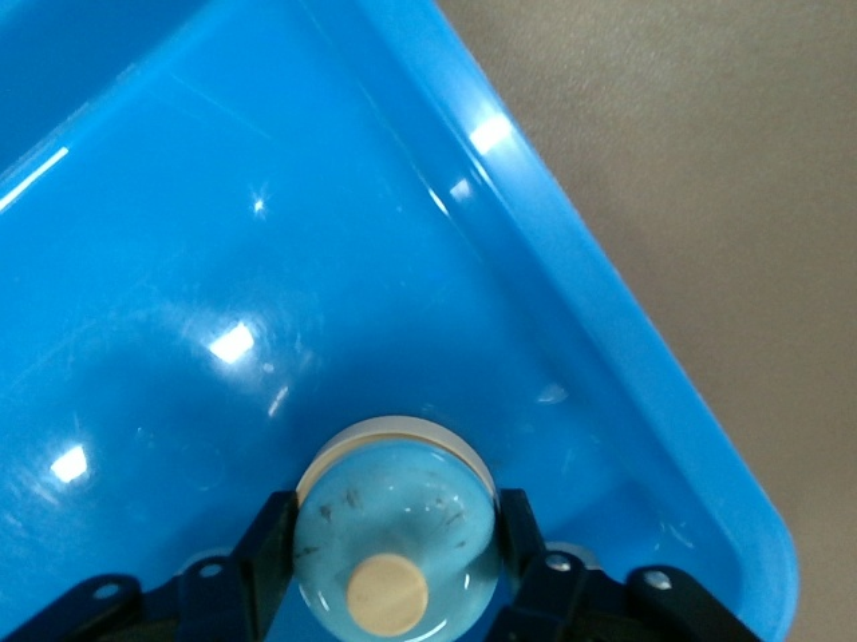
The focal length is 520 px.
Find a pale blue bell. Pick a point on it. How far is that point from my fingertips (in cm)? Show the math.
Where the fingertips would meet: pixel (397, 511), depth ≈ 16.4 cm
Pale blue bell: pixel (395, 528), depth ≈ 12.5 cm
Forward = object depth - fingertip depth = 12.5 - 16.4 = -3.9 cm
Right of the fingertips ≈ 0.2 cm
Down from the fingertips ≈ -1.0 cm
Distance = sqrt(forward^2 + right^2 + down^2) = sqrt((-3.9)^2 + 0.2^2 + (-1.0)^2) = 4.0 cm
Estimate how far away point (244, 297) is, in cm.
16.3
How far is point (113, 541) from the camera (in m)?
0.174
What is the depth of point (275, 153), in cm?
15.7
